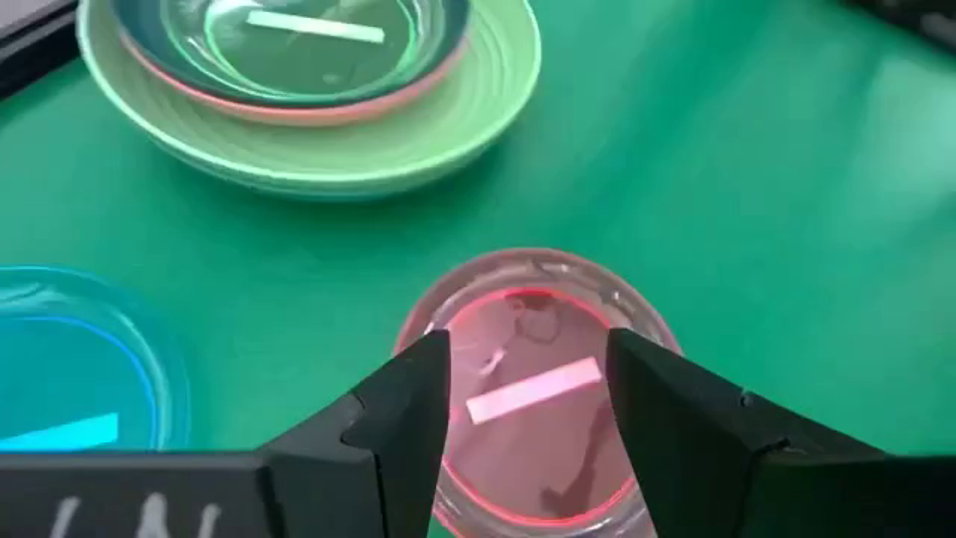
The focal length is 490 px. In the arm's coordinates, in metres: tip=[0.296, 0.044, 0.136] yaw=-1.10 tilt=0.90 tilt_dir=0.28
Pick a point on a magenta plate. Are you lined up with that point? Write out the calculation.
Magenta plate: at (532, 390)
Spot straight below the gripper: (437, 458)
Error right in the picture ≈ 0.046 m
Error up in the picture ≈ 0.034 m
Picture right, in the arm's axes = (cos(yaw), sin(yaw)) = (cos(-1.10), sin(-1.10)) = (0.454, -0.891)
Picture up, in the arm's axes = (-sin(yaw), cos(yaw)) = (0.891, 0.454)
Move = error right * picture right + error up * picture up = 0.046 * (0.454, -0.891) + 0.034 * (0.891, 0.454) = (0.051, -0.026) m
Target = tip + move = (0.296, 0.044) + (0.051, -0.026) = (0.347, 0.018) m
Distance to move = sqrt(0.051^2 + (-0.026)^2) = 0.057 m
Lined up (within 0.02 m)? 0.057 >= 0.02, so no
